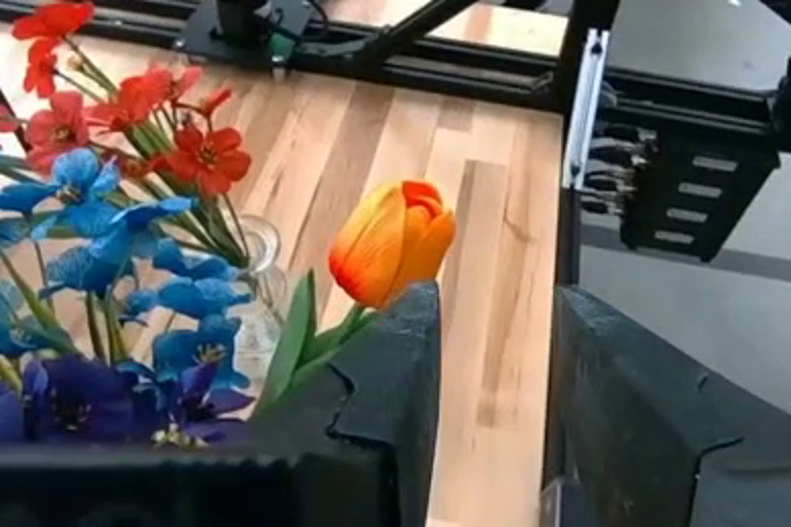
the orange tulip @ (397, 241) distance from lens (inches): 7.7
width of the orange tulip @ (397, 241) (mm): 42
